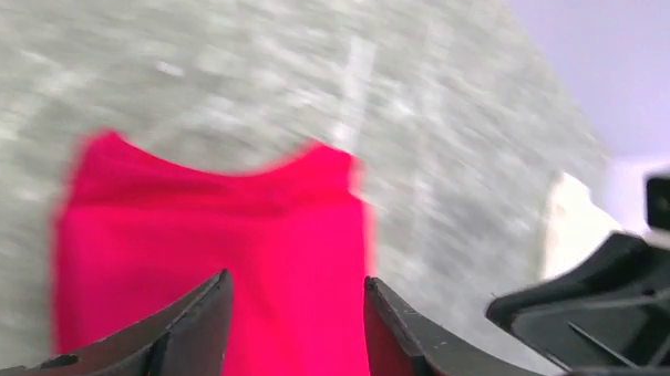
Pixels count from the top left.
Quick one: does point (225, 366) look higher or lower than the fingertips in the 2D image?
Point (225, 366) is lower in the 2D image.
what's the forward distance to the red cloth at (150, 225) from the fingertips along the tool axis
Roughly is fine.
3 inches from the fingertips.
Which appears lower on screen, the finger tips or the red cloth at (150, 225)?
The finger tips are lower in the frame.
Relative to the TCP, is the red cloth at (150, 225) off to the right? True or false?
false
